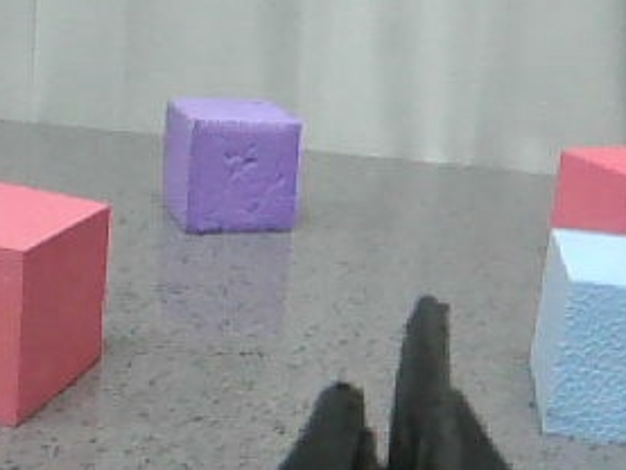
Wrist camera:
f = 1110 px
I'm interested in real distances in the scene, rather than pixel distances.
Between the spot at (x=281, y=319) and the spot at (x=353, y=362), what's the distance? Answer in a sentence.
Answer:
The distance separating the spot at (x=281, y=319) and the spot at (x=353, y=362) is roughly 0.049 metres.
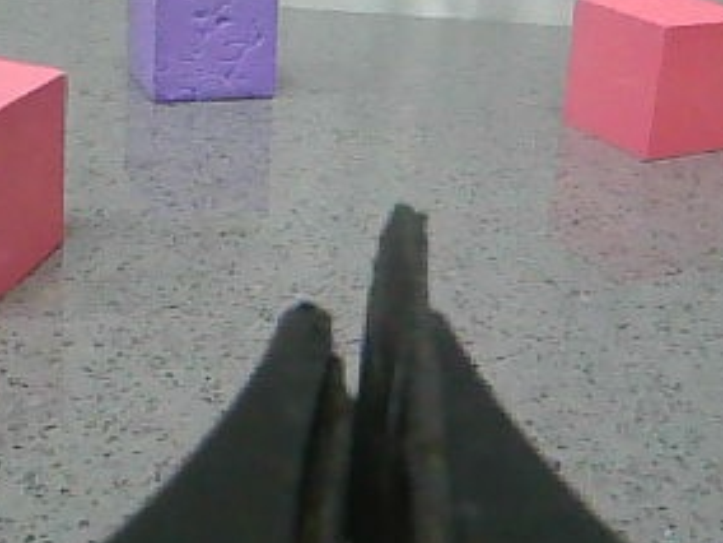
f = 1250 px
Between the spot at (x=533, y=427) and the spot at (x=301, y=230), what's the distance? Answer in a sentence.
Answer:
The distance separating the spot at (x=533, y=427) and the spot at (x=301, y=230) is roughly 0.139 metres.
